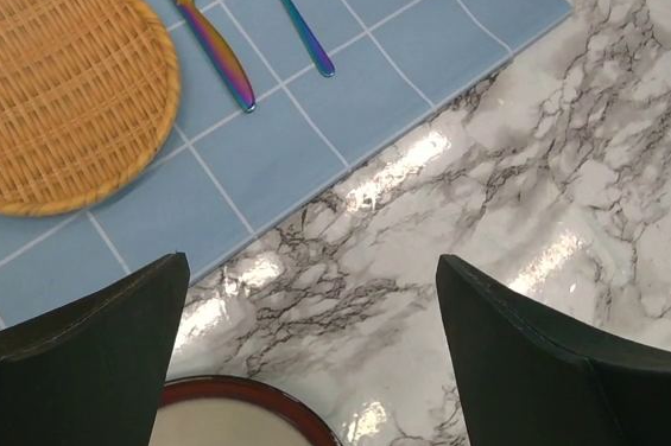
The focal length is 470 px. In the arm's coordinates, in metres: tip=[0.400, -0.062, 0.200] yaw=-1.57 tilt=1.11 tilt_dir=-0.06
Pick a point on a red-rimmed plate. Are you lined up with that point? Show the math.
Red-rimmed plate: pixel (226, 431)
Where the gripper would land if lowered straight down: (293, 294)
Offset right in the picture ~ -0.041 m
Offset up in the picture ~ -0.086 m
Picture right, in the arm's axes = (cos(yaw), sin(yaw)) = (cos(-1.57), sin(-1.57)) = (0.001, -1.000)
Picture up, in the arm's axes = (-sin(yaw), cos(yaw)) = (1.000, 0.001)
Move = offset right * picture right + offset up * picture up = -0.041 * (0.001, -1.000) + (-0.086) * (1.000, 0.001) = (-0.086, 0.041) m
Target = tip + move = (0.400, -0.062) + (-0.086, 0.041) = (0.314, -0.021) m
Distance to move = sqrt((-0.086)**2 + 0.041**2) = 0.095 m
Lined up (within 0.02 m)? 0.095 >= 0.02, so no
